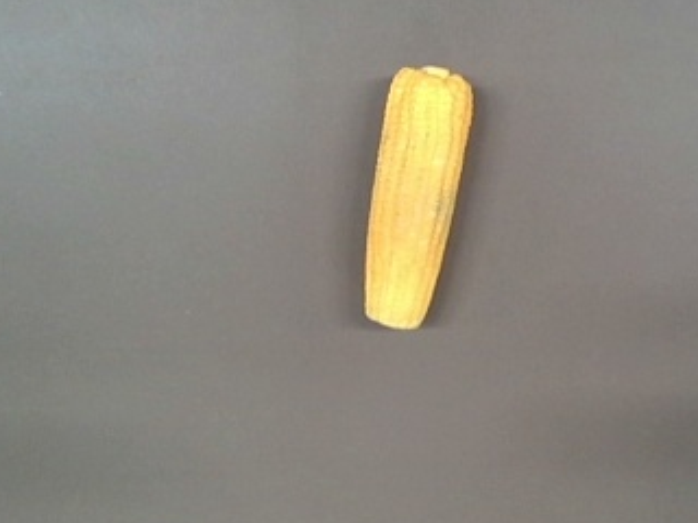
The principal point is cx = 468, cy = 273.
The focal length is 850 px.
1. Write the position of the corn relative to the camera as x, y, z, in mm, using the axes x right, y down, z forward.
(-21, -100, 476)
